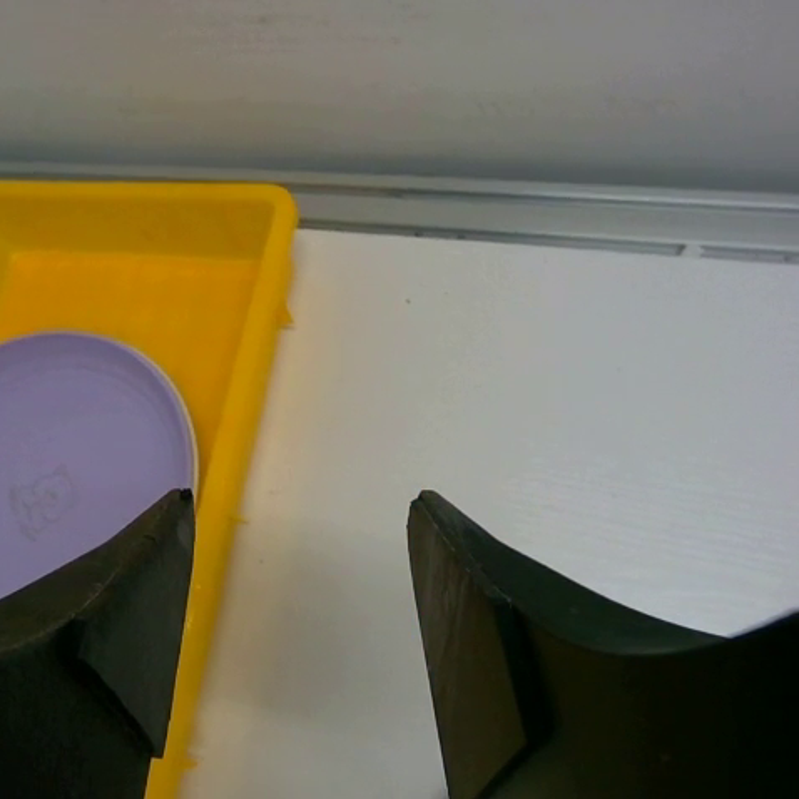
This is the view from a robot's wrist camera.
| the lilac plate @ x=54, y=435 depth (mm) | 401 |
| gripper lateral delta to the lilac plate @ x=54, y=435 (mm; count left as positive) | 154 |
